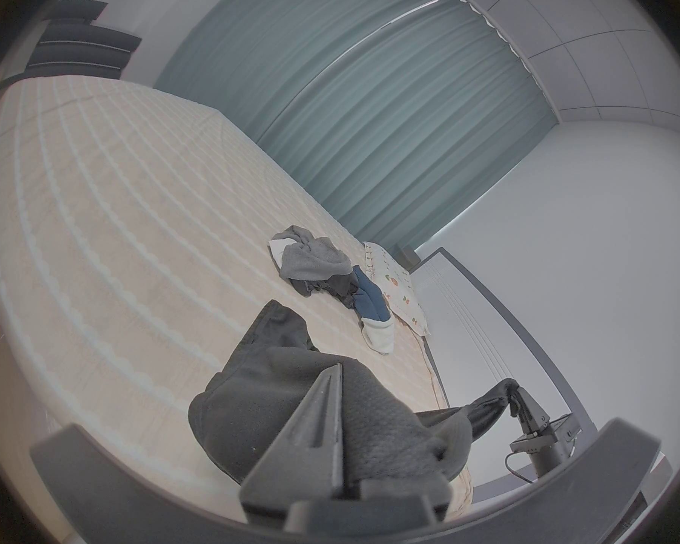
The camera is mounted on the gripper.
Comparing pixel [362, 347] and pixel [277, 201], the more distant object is pixel [277, 201].
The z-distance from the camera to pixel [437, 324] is 0.98 meters.
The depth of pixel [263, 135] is 1.37 meters.
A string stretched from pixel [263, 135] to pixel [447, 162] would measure 1.57 meters.
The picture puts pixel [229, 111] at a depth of 1.26 meters.
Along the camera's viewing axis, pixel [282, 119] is 1.31 meters out.
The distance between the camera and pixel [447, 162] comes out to 1.39 meters.
